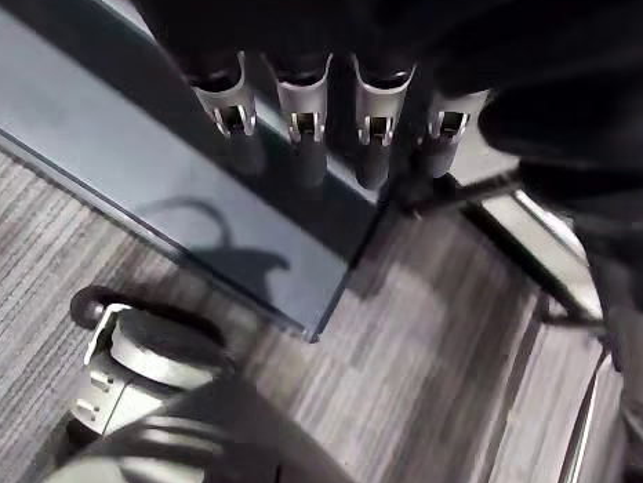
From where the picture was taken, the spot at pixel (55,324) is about 51.1 centimetres away.
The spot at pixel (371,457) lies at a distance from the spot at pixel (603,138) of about 68.7 centimetres.
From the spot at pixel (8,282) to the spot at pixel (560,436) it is 97.6 centimetres.
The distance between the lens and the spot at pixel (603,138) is 6.0 centimetres.
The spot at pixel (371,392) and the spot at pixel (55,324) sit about 44.2 centimetres from each other.
